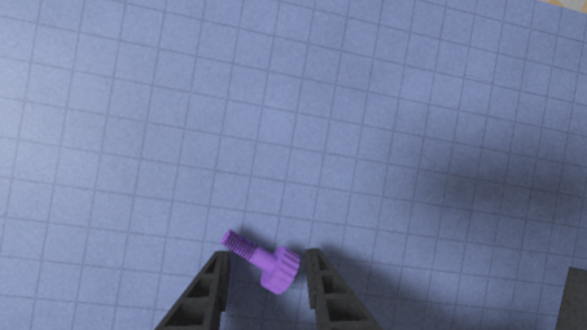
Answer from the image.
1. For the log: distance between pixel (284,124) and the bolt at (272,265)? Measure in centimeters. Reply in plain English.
That's roughly 4.7 cm.
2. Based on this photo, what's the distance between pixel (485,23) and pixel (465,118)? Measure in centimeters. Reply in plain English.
That's roughly 3.7 cm.
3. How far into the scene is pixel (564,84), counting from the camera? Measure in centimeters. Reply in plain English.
I'd say 14.1 cm.
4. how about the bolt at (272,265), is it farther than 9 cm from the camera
Yes.
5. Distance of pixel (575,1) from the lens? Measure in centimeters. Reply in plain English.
That's 14.3 cm.
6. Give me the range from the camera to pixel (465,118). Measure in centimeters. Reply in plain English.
It's about 13.3 cm away.
